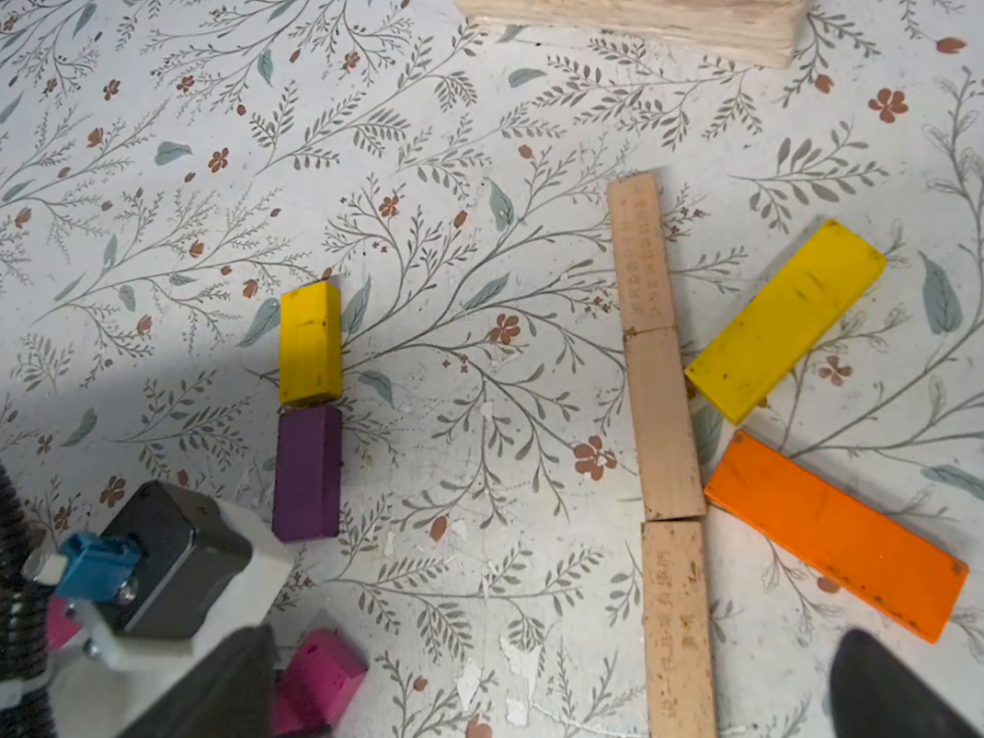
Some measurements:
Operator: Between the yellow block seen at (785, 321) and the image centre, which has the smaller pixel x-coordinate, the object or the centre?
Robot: the centre
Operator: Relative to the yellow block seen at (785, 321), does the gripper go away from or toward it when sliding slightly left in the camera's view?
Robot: away from
